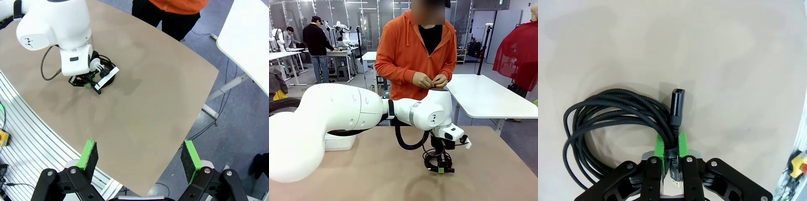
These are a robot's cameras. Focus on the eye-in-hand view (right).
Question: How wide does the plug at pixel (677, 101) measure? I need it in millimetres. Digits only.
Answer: 10

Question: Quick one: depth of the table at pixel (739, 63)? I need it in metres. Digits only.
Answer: 0.148

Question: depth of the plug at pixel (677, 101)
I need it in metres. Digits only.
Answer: 0.131

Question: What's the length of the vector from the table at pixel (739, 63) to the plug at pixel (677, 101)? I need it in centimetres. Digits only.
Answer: 8.1

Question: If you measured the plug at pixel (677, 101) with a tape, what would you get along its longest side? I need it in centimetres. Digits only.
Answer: 3.8

